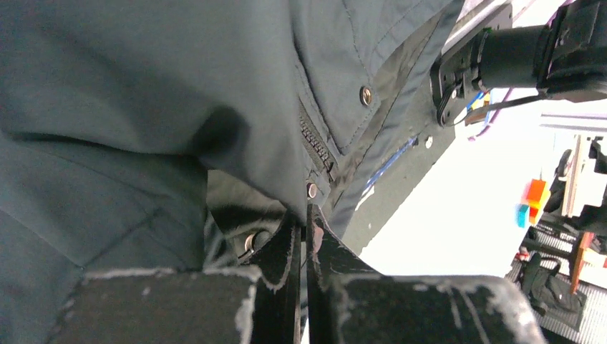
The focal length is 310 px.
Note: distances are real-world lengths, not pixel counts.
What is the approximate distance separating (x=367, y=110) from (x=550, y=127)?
57.9cm

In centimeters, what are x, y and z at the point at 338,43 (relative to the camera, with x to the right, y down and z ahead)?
(1.9, -8.1, 19.4)

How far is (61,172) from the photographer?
10.8cm

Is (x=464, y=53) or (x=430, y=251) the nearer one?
(x=464, y=53)

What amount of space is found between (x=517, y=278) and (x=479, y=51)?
12.038 ft

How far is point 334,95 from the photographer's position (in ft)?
0.639

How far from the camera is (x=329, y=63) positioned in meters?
0.190

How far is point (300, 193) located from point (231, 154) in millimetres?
36

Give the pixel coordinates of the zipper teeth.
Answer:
(315, 140)

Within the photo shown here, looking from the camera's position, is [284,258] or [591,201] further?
[591,201]

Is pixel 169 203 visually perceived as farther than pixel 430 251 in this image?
No

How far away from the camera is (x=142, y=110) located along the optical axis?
0.387 ft

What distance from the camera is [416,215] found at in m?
0.333

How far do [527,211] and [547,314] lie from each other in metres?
3.426

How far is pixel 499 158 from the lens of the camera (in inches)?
19.35

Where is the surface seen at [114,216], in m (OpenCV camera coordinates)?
(-0.073, 0.016, 0.115)

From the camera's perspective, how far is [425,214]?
0.345 metres

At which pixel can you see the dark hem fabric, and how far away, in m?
(286,188), 0.143 m

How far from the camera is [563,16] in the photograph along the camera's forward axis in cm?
27.7
